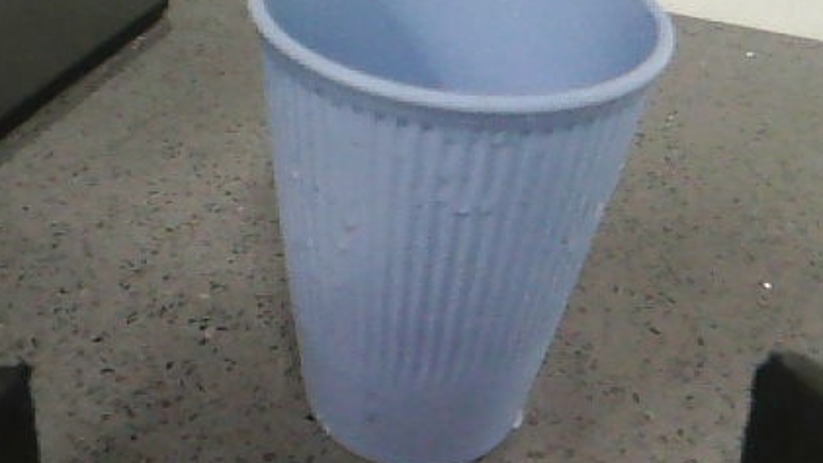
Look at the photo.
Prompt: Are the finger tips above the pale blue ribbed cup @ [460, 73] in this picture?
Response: No.

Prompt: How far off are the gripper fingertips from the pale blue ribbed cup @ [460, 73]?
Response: 119 mm.

